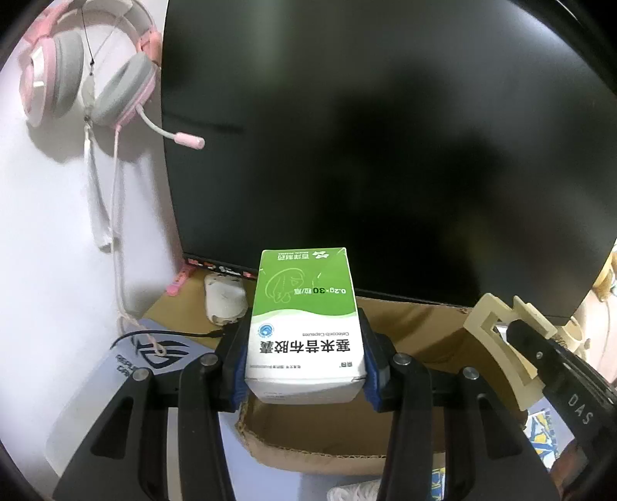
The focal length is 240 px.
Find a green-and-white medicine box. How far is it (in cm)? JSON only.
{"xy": [305, 355], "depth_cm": 8.3}
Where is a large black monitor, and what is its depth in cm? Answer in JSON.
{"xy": [442, 140], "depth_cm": 14.1}
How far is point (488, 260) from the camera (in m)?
0.18
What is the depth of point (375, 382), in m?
0.07
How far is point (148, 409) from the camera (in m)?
0.05
